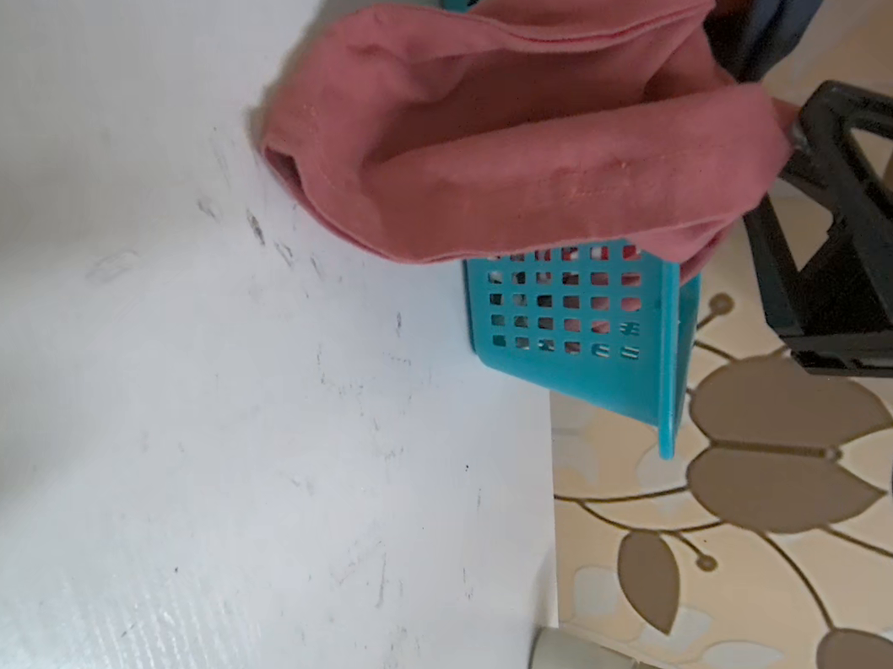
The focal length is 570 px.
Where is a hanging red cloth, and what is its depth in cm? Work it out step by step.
Position in the image: (519, 144)
Edges: (331, 230), (714, 59)
Size in pixels = sqrt((714 - 331)^2 + (230 - 59)^2) = 419 px
Actual size ≈ 14.5 cm
Depth = focal length * actual size / size in pixels = 570 * 14.5 / 419 = 19.7 cm
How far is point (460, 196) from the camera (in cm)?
20.3
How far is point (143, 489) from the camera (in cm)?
14.1
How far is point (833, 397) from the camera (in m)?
0.442
